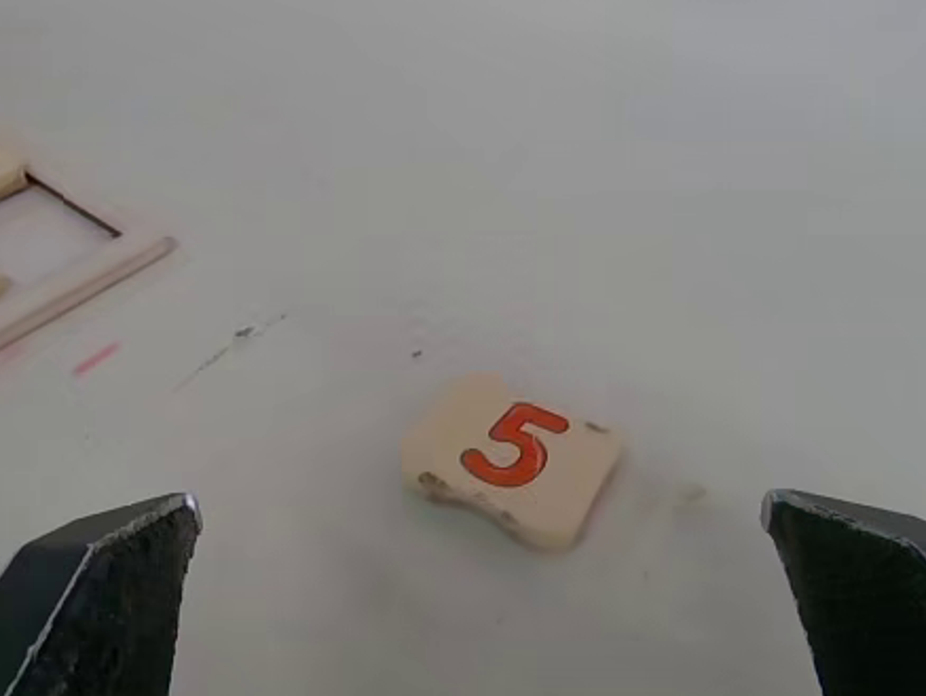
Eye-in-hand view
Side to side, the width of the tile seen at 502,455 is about 1.4 inches.
